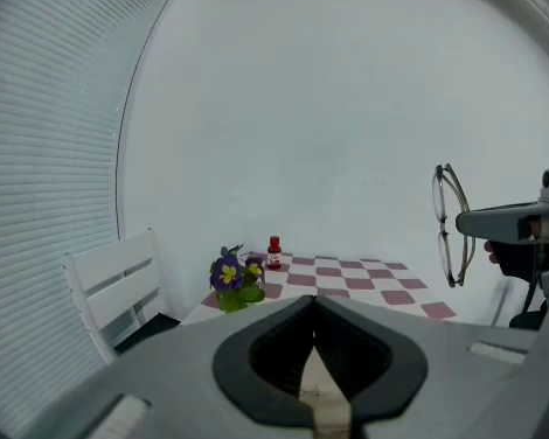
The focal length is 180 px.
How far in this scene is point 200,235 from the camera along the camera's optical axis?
2.616 ft

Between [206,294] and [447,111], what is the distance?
1.406 m

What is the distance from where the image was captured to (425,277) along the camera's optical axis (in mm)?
578

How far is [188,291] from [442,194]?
3.439ft

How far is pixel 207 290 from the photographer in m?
0.840

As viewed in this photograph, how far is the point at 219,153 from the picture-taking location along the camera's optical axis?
2.348 ft

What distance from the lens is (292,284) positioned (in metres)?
0.477

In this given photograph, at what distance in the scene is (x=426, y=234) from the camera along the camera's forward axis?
1.821 ft

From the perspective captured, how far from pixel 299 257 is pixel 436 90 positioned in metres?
0.930

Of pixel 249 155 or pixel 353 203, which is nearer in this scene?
pixel 353 203

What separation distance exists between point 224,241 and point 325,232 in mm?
426

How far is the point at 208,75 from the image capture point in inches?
26.30

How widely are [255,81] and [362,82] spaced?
439mm

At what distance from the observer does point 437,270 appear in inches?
22.03

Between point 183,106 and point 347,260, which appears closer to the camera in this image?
point 347,260

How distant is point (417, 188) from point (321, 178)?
1.286 ft

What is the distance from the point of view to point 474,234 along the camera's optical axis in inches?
4.05

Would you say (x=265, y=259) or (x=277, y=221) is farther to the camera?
(x=277, y=221)

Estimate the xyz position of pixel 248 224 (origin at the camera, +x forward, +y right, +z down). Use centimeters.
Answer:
(73.2, -10.8, 2.2)

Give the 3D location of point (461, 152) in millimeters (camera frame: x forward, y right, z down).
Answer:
(458, 777, -289)

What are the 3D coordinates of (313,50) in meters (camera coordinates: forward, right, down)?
(0.548, 0.127, -0.705)
